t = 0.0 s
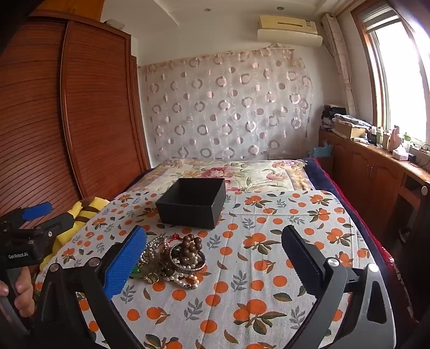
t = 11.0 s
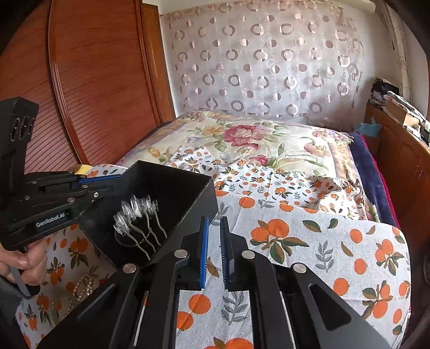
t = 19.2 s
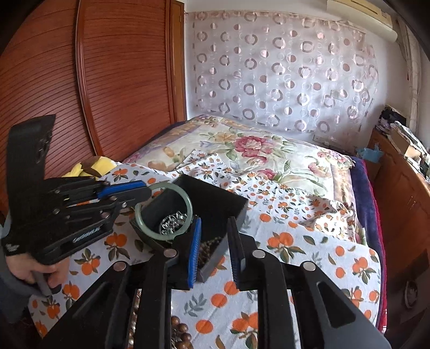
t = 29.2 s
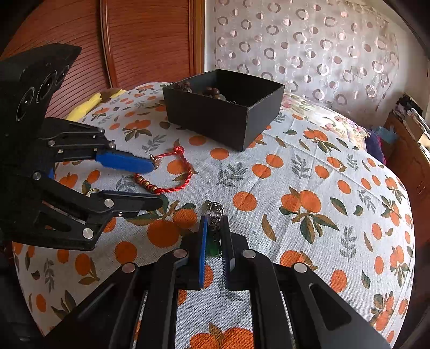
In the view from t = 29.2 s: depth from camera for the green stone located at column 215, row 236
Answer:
Seen from the camera, the green stone located at column 215, row 236 lies at a depth of 11.1 cm.
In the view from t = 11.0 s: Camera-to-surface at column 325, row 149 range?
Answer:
The camera's distance to the surface at column 325, row 149 comes out to 77.5 cm.
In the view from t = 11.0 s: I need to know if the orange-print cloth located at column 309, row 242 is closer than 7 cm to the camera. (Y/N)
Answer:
N
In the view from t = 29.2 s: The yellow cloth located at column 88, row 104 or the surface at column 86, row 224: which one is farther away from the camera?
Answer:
Of the pair the yellow cloth located at column 88, row 104 and the surface at column 86, row 224, the one farther out is the yellow cloth located at column 88, row 104.
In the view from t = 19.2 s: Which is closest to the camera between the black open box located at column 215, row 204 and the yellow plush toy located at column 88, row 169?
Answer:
Of the black open box located at column 215, row 204 and the yellow plush toy located at column 88, row 169, the one in front from the camera's view is the black open box.
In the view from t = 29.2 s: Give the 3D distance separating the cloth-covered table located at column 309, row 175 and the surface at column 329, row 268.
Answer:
The actual distance between the cloth-covered table located at column 309, row 175 and the surface at column 329, row 268 is close to 10.4 cm.
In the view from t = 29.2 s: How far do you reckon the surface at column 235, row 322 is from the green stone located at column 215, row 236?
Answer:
The distance of the surface at column 235, row 322 from the green stone located at column 215, row 236 is about 6.6 cm.
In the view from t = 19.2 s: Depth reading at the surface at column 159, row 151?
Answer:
The picture puts the surface at column 159, row 151 at a depth of 87.2 cm.
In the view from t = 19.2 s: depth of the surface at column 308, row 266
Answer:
The surface at column 308, row 266 lies at roughly 6.2 cm from the camera.
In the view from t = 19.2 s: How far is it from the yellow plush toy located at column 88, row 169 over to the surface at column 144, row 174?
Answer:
The estimated distance from the surface at column 144, row 174 to the yellow plush toy located at column 88, row 169 is 33.3 cm.
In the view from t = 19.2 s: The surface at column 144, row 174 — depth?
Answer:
From the lens, the surface at column 144, row 174 is about 38.2 cm away.
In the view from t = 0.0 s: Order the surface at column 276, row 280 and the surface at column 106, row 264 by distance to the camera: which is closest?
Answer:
Between the surface at column 276, row 280 and the surface at column 106, row 264, the one more in the foreground is the surface at column 106, row 264.
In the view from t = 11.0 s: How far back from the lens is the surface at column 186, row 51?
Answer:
The z-distance from the camera to the surface at column 186, row 51 is 156.7 cm.
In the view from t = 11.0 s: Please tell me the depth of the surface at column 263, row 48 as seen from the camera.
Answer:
The camera is separated from the surface at column 263, row 48 by 128.0 cm.
